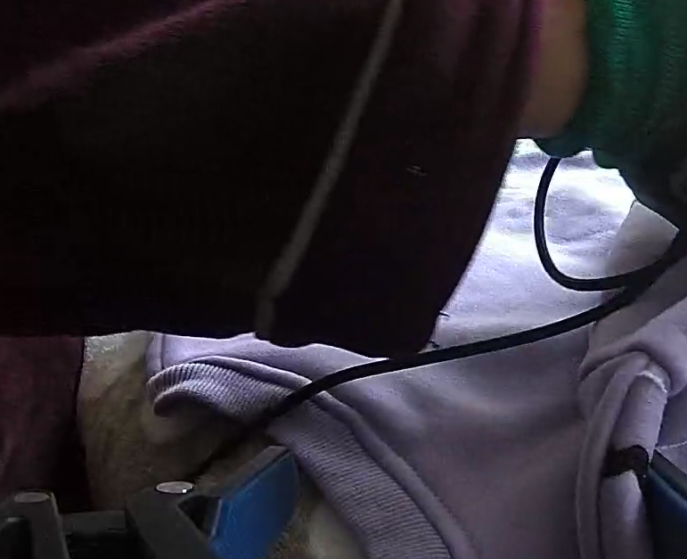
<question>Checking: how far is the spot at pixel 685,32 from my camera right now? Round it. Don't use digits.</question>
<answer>Seven inches.</answer>
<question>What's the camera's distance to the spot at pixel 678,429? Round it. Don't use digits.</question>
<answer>Six inches.</answer>
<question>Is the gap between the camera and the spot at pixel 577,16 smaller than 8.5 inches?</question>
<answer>Yes.</answer>
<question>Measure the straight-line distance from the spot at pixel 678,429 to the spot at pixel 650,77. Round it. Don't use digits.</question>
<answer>Four inches.</answer>
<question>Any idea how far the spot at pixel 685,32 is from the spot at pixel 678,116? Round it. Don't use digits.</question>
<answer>One inch.</answer>
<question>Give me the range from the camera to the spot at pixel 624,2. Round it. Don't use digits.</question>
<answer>Seven inches.</answer>
